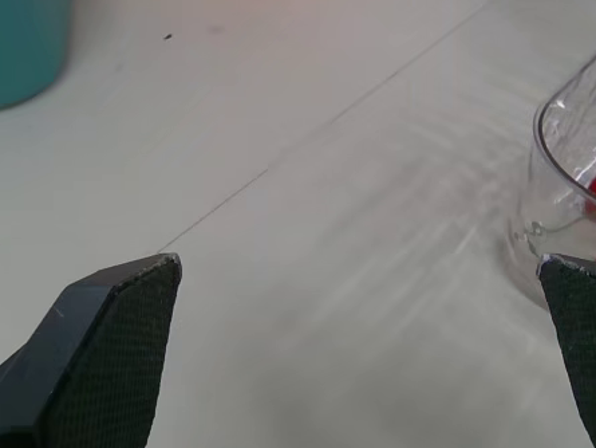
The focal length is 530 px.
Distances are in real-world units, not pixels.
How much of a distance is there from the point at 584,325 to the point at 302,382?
0.497ft

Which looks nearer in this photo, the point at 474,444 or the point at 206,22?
the point at 474,444

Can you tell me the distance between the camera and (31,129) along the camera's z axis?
34.2 centimetres

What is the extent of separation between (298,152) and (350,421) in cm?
16.0

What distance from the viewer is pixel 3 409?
5.7 cm

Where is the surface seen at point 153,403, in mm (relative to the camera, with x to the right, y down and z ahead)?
(-24, 29, 86)

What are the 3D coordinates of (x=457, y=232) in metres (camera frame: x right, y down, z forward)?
(0.081, 0.004, 0.267)

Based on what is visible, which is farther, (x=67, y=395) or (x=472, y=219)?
(x=472, y=219)

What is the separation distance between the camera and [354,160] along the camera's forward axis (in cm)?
30.4

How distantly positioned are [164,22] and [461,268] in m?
0.30

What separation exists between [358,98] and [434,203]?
0.10m

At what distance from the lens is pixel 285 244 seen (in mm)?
270

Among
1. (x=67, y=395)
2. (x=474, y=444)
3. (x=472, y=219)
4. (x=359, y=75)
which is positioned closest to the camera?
(x=67, y=395)

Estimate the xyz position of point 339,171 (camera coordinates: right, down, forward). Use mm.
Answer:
(24, -30, 299)

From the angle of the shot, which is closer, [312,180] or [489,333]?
[489,333]

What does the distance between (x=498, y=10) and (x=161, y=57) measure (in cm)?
25.3

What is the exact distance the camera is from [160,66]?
37.6cm

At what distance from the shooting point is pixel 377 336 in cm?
23.4

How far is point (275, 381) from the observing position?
0.22 meters

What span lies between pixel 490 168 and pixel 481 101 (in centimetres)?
5.9

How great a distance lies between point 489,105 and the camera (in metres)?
0.33

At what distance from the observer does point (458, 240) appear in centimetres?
26.3

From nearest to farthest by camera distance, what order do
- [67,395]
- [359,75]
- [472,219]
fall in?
[67,395], [472,219], [359,75]
